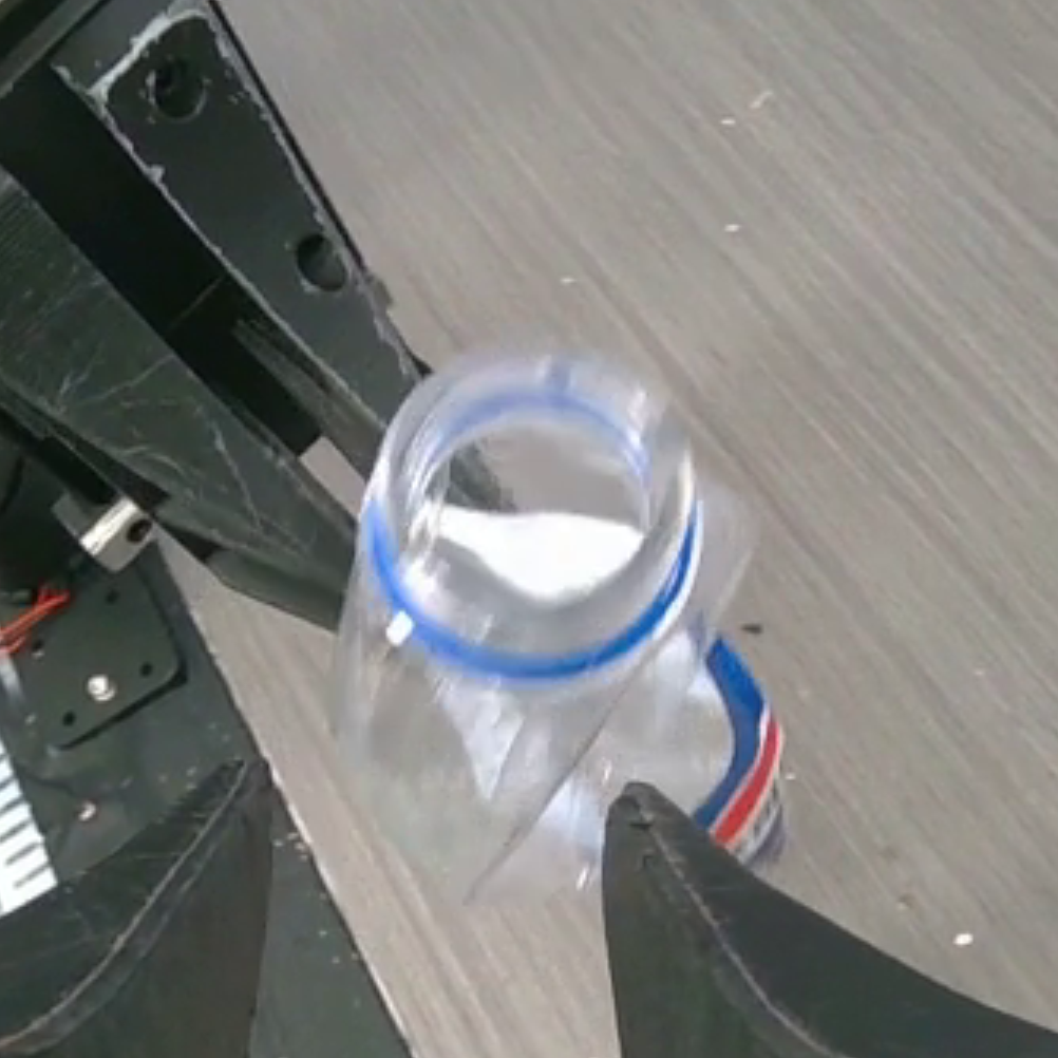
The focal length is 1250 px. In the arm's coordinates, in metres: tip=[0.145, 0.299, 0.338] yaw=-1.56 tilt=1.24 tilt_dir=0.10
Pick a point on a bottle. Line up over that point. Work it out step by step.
Bottle: pixel (536, 660)
Going straight down, the gripper lands at: (431, 801)
Gap right in the picture ≈ 0.019 m
Gap up in the picture ≈ 0.005 m
Picture right, in the arm's axes = (cos(yaw), sin(yaw)) = (cos(-1.56), sin(-1.56)) = (0.011, -1.000)
Picture up, in the arm's axes = (-sin(yaw), cos(yaw)) = (1.000, 0.011)
Move = gap right × picture right + gap up × picture up = 0.019 × (0.011, -1.000) + 0.005 × (1.000, 0.011) = (0.005, -0.019) m
Target = tip + move = (0.145, 0.299) + (0.005, -0.019) = (0.150, 0.280) m
Length of the move = √(0.005² + (-0.019)²) = 0.01965 m
Lined up already (within 0.02 m)? 0.01965 < 0.02, so yes
